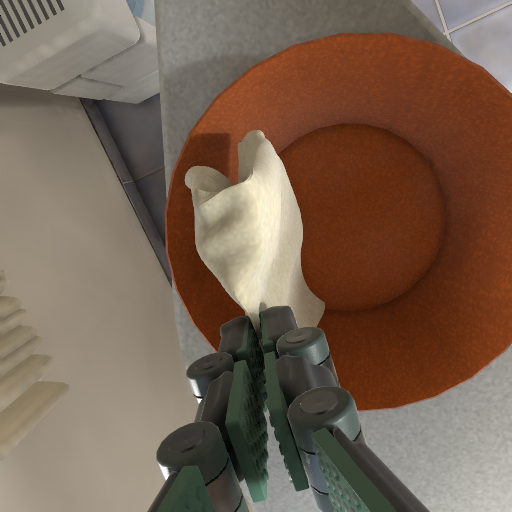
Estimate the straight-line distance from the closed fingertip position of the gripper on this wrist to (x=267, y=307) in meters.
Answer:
0.03

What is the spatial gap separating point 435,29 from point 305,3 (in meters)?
0.10

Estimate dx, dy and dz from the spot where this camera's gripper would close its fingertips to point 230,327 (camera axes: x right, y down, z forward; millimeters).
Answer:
(-13, -11, 6)

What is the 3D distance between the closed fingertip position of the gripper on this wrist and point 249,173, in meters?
0.07

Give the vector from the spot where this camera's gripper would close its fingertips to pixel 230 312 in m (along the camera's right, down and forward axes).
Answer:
(-0.023, 0.005, 0.179)

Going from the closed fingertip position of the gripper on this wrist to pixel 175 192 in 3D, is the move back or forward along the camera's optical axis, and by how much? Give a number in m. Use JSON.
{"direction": "forward", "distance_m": 0.138}

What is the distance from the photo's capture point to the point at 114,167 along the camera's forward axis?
1.23 m

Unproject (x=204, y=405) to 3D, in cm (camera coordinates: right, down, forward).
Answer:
(-1.4, 4.1, 12.6)

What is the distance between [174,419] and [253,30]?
931mm

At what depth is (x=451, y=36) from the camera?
108.7 cm

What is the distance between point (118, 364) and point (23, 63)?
581 mm

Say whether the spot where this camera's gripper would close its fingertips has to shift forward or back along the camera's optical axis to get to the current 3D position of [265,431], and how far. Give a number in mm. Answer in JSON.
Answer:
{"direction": "back", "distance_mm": 28}

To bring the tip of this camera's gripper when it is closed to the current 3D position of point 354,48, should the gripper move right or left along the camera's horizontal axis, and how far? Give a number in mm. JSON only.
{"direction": "right", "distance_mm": 55}

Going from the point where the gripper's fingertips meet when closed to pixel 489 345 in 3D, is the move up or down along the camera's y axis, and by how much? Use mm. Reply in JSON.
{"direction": "down", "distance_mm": 21}

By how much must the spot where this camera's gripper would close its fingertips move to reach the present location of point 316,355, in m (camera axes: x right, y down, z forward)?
(0.015, -0.008, -0.028)

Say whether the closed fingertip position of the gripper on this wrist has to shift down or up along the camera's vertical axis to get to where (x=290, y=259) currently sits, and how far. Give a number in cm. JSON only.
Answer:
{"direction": "up", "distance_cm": 3.6}

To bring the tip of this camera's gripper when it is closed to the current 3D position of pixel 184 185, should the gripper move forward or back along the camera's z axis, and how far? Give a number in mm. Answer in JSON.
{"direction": "forward", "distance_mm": 141}

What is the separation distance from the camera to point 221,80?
1.155 feet

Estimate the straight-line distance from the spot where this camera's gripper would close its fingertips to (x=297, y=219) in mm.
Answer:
123

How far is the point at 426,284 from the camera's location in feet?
1.17
